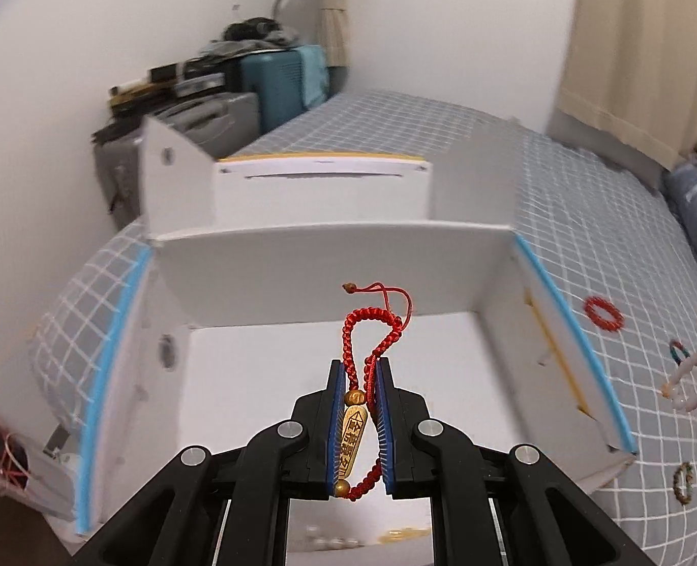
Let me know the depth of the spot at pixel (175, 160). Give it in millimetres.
It's 281 mm away.
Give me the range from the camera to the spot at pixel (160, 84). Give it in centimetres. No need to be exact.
It's roughly 60 cm from the lens.
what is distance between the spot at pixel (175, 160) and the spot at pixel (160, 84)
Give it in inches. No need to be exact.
approx 24 in
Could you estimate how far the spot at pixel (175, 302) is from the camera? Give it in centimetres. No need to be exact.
Its depth is about 27 cm.
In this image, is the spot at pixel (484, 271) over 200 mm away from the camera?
yes
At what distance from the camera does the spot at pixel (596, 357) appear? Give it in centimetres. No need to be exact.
I'd say 17 cm.
